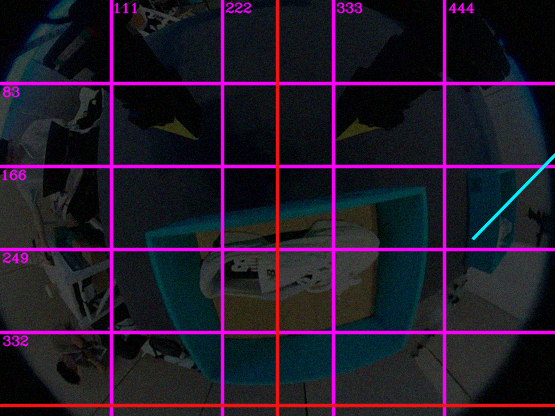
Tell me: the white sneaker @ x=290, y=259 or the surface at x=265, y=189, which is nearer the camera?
the white sneaker @ x=290, y=259
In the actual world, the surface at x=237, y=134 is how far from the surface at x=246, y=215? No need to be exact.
7 inches
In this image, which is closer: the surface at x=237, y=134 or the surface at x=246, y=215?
the surface at x=246, y=215
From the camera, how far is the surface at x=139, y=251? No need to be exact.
14 inches
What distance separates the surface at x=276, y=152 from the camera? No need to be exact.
13 inches
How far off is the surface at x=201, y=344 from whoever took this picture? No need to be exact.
9 inches
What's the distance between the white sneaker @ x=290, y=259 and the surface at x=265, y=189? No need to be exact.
6 inches
